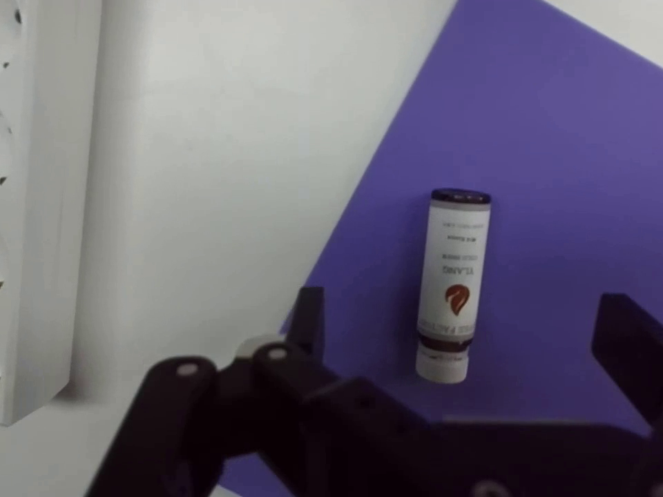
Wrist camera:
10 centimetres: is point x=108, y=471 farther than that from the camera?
no
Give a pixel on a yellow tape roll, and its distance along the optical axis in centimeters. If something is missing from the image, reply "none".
none
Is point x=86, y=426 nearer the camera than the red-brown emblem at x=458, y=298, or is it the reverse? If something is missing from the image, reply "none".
the red-brown emblem at x=458, y=298
